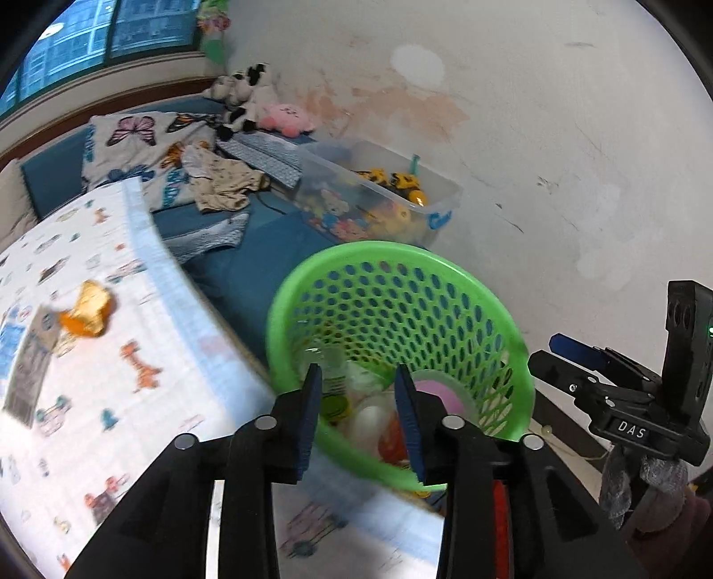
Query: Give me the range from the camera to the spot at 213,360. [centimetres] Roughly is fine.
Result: About 18 centimetres
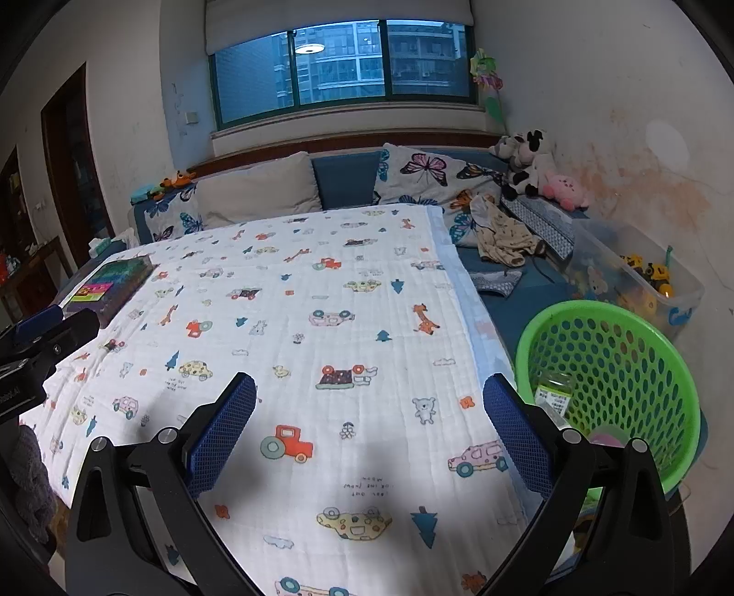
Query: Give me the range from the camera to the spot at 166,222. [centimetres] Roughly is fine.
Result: About 120 centimetres
